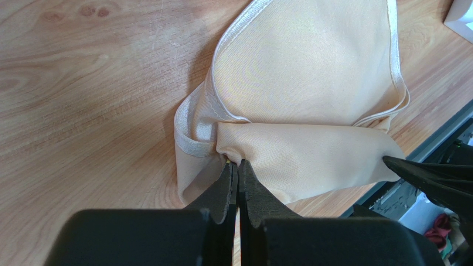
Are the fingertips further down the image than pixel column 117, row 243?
No.
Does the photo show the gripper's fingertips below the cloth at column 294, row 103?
Yes.
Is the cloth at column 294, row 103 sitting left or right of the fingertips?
Easy: right.
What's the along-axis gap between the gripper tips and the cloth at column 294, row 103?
Approximately 0.05 m.
